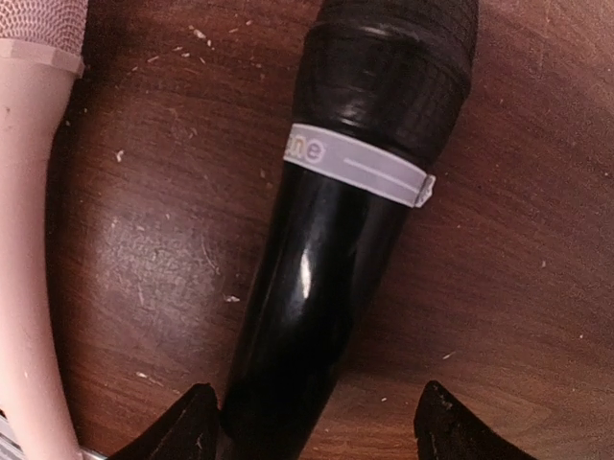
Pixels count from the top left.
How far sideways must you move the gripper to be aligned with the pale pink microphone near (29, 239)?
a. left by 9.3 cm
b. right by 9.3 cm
a

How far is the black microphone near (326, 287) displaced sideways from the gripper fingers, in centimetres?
Right by 0.2 cm.

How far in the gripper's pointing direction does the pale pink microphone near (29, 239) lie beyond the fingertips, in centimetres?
0.7 cm.

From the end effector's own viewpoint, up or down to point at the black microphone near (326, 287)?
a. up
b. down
a

